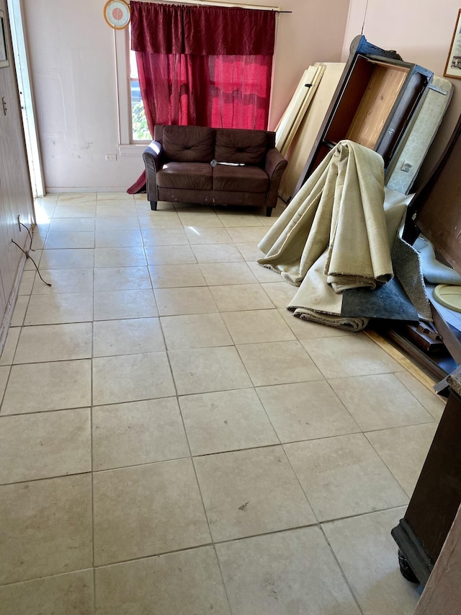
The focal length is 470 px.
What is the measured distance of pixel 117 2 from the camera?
5.01 m

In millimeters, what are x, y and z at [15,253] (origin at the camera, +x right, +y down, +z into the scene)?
(-1581, -397, 3447)

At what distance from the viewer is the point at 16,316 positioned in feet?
9.86

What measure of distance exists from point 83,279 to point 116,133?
274cm

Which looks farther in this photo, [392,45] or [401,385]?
[392,45]

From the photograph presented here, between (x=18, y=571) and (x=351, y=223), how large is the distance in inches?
106

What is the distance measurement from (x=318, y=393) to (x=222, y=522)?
958 millimetres

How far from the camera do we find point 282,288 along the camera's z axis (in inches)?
143

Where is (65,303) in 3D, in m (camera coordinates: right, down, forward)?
(-1.13, -0.03, 3.22)

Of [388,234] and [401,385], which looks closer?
[401,385]

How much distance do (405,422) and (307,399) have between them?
19.3 inches

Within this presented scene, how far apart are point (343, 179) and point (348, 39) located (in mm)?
3151

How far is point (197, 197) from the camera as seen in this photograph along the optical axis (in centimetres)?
509

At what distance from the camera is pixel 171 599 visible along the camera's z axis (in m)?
1.51

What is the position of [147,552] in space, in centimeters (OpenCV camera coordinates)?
(-29, 86, 164)

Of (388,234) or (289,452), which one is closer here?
(289,452)

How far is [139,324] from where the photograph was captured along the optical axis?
3037 millimetres

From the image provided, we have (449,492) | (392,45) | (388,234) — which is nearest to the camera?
(449,492)

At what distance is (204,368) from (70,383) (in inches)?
28.2

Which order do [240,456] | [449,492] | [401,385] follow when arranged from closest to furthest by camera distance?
[449,492]
[240,456]
[401,385]

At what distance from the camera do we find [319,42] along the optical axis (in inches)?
220

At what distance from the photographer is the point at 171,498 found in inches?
72.9

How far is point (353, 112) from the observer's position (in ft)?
14.0
